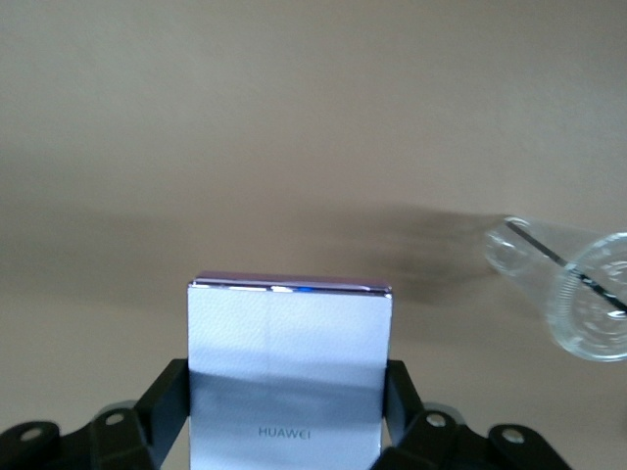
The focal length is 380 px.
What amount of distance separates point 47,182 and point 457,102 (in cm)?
40.0

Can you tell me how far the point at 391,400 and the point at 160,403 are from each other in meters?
0.078

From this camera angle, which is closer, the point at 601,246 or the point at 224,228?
the point at 601,246

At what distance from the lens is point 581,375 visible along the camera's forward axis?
44.6 cm

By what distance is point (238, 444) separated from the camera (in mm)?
141

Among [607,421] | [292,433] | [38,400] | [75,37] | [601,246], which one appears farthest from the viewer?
[607,421]

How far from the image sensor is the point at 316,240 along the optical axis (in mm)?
388

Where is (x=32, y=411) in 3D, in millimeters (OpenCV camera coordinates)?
(-320, 198, 425)

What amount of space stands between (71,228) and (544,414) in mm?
575

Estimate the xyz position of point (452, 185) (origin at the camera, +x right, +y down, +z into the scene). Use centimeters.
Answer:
(13.7, -5.1, 38.0)

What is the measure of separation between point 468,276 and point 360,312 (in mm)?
312

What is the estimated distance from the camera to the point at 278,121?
357 millimetres

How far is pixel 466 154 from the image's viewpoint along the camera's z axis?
1.224 ft

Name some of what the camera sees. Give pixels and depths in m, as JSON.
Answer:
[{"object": "phone", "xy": [291, 377], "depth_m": 0.137}]

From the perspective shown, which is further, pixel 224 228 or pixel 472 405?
pixel 472 405

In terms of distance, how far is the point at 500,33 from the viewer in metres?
0.346

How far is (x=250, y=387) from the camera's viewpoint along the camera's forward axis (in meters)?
0.138

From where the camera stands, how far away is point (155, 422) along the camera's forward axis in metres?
0.118
